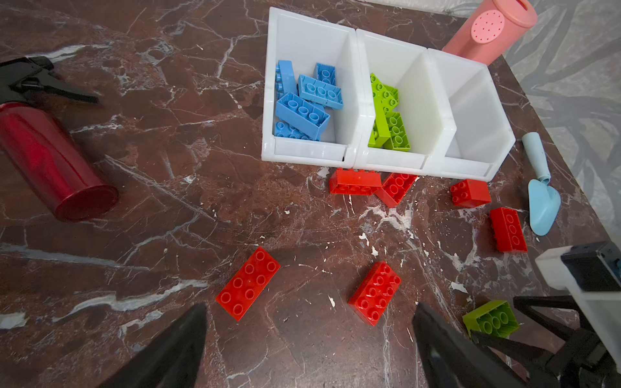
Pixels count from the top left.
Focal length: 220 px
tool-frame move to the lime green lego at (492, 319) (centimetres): right by 24, down by 18, forward by 12
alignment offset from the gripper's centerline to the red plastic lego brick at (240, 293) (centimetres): left by 7, down by 9
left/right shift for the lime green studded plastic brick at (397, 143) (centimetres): right by 14
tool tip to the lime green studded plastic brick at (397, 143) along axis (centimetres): 27
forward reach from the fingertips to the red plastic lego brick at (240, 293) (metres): 0.09
